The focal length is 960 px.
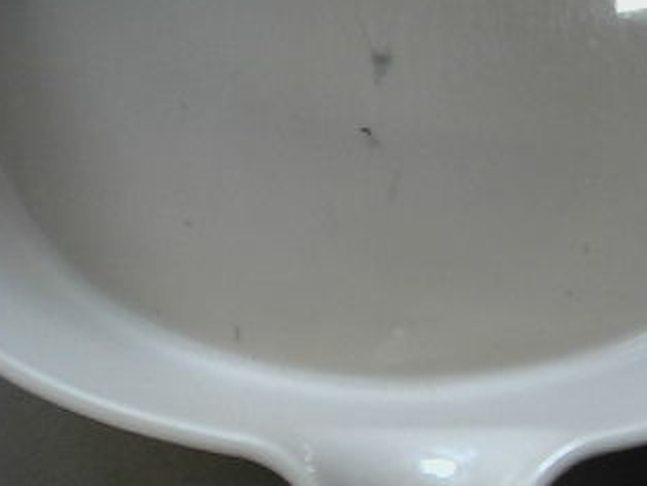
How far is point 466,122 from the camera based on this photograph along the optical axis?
0.688 ft

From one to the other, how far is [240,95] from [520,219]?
0.219 feet

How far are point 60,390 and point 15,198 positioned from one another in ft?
0.193

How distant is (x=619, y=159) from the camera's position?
208 millimetres

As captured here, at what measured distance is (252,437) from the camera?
16.8cm

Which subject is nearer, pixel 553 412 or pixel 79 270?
pixel 553 412

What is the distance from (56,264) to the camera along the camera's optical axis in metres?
0.206

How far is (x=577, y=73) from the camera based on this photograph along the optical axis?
8.31 inches

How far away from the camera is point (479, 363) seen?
202mm

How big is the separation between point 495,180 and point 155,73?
7.8 centimetres

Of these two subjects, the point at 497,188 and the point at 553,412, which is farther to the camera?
the point at 497,188

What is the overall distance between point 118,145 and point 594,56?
0.106 m

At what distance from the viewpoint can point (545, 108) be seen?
0.689ft

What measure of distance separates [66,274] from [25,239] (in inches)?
0.45

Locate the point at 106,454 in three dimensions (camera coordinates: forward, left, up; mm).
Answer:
(206, 47, -46)

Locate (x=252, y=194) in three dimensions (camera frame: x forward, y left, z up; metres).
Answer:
(0.209, 0.015, 0.010)

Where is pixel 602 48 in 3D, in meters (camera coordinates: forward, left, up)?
(0.212, -0.061, 0.043)

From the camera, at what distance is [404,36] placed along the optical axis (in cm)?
21.3

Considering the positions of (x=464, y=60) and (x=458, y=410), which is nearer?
(x=458, y=410)

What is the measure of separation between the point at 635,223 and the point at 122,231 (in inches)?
4.36

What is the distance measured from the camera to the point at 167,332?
0.204 m
